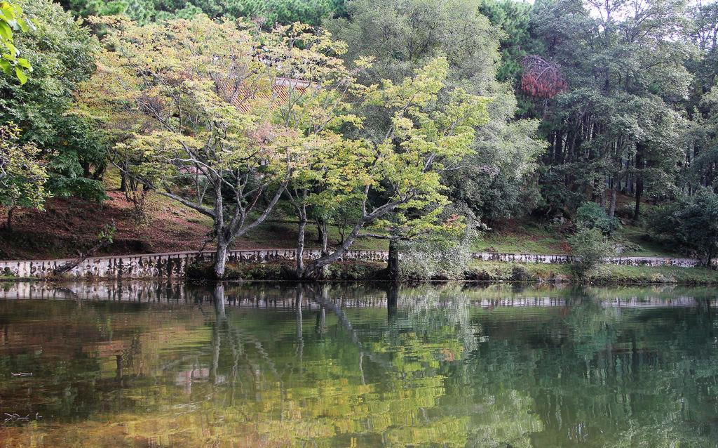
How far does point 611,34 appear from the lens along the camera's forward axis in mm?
35875

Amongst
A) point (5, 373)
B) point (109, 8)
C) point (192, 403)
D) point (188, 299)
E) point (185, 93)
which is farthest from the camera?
point (109, 8)

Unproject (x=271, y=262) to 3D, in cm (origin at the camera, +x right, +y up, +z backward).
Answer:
(-340, -152, -2477)

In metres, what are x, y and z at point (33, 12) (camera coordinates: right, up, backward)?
(-10.33, 6.71, -20.16)

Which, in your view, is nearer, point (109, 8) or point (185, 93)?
point (185, 93)

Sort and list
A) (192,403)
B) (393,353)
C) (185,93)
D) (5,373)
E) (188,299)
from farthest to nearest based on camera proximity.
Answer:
(185,93), (188,299), (393,353), (5,373), (192,403)

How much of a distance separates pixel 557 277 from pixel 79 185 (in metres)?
20.1

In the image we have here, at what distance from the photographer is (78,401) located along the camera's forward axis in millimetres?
5930

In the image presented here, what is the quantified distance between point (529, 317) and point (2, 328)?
33.6ft

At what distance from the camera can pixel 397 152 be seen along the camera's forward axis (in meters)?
25.7

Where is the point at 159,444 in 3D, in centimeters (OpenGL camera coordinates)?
(-150, -166, -479)

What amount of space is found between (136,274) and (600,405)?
1971cm

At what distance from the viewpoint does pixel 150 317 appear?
12.3m

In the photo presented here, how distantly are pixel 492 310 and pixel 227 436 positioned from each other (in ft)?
37.4

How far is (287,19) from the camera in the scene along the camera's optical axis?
3506 centimetres

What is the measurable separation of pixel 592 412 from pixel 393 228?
17.7 meters

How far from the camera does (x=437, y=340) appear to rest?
33.5ft

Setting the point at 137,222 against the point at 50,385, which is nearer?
the point at 50,385

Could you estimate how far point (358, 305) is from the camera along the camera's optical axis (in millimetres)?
15766

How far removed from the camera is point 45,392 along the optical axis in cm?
618

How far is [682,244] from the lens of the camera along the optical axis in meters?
34.0

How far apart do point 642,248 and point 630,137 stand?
6.09 m

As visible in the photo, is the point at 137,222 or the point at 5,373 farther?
the point at 137,222
